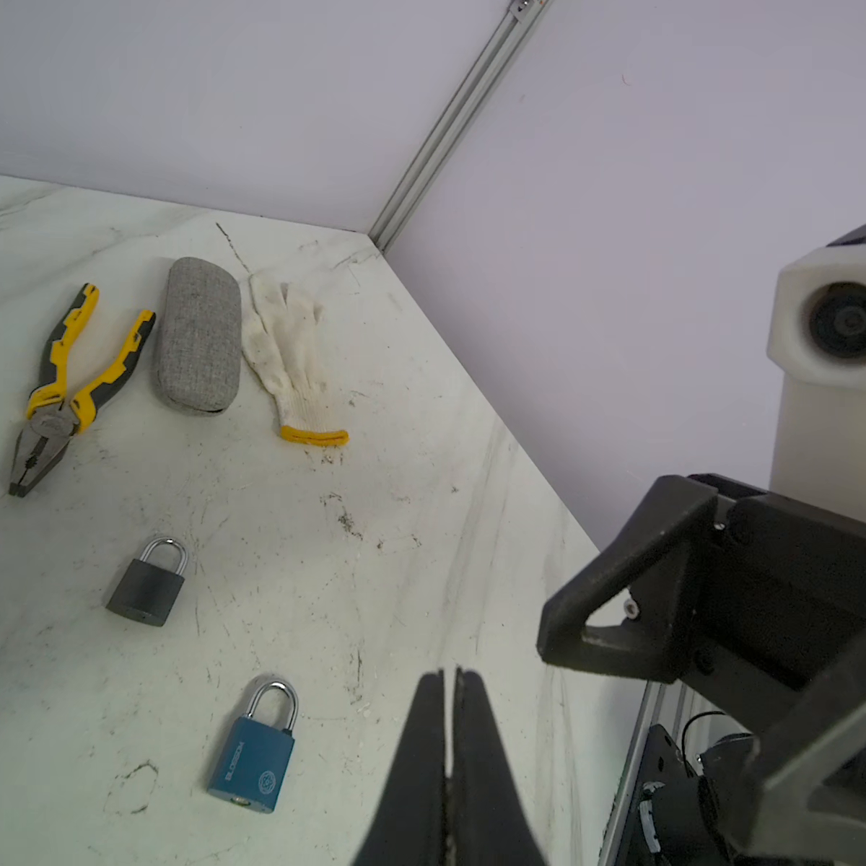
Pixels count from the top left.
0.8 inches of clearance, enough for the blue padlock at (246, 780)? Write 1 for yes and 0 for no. 0
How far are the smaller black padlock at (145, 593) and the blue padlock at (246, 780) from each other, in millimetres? 114
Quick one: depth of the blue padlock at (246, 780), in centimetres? 27
